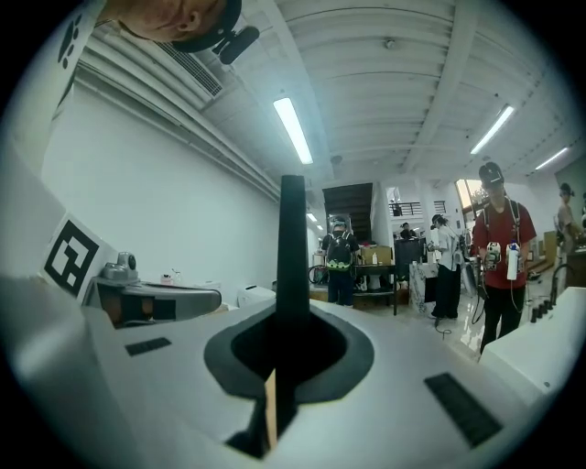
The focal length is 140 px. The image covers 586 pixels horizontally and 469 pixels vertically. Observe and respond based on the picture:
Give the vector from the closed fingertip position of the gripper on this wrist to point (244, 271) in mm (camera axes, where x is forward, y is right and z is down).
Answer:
(2185, -853, 651)

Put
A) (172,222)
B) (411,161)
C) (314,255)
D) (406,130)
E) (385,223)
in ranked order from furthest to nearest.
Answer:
(314,255)
(385,223)
(411,161)
(406,130)
(172,222)

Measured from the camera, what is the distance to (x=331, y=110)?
1390 millimetres

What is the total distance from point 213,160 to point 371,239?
4335 mm

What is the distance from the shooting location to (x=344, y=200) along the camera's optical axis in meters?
3.45

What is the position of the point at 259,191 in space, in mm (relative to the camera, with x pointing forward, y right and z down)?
(3010, -759, -895)

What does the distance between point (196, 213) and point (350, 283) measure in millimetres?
2213

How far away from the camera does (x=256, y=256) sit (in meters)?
2.71

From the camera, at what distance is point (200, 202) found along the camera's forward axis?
5.276 feet

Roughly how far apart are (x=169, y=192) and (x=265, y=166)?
1838 mm

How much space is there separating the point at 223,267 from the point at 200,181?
4.100ft

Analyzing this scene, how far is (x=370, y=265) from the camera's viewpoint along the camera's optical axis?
2054 mm

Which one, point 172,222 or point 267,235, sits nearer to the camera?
point 172,222

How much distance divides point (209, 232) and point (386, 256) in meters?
3.00

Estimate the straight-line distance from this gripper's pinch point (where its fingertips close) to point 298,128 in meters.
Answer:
1.77

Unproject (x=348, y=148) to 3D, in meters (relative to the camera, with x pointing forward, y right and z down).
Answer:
(2.089, 0.955, -1.430)

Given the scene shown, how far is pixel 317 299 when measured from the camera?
2617mm

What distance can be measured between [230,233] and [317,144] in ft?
6.58

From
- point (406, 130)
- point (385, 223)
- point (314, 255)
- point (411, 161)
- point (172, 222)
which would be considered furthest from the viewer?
point (314, 255)

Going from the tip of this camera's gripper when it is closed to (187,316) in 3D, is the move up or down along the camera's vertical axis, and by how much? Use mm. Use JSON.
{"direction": "down", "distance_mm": 33}

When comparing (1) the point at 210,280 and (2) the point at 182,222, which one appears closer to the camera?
(2) the point at 182,222

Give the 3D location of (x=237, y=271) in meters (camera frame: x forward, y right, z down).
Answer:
(2.146, -0.919, 0.665)

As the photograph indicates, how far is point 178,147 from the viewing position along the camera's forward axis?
48.91 inches

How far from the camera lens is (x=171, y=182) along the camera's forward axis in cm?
122.0

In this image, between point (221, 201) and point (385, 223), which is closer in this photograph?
point (221, 201)

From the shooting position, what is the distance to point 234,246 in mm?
2150

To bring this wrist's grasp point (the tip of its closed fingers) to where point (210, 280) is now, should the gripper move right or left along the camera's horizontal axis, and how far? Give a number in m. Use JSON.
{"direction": "left", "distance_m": 1.094}
